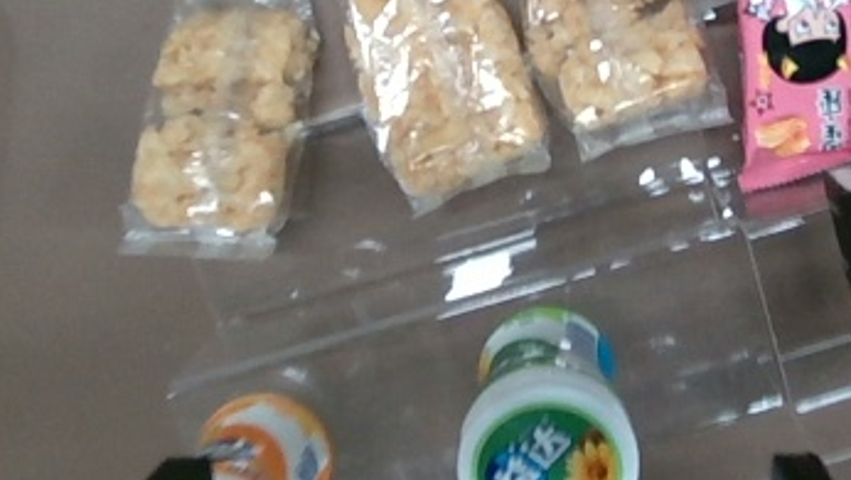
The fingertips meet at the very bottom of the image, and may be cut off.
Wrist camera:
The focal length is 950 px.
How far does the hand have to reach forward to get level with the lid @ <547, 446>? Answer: 12.4 cm.
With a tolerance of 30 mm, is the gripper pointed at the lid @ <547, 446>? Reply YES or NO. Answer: NO.
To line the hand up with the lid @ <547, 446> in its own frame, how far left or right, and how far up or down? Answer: 0.5 cm to the right, 5.5 cm down.
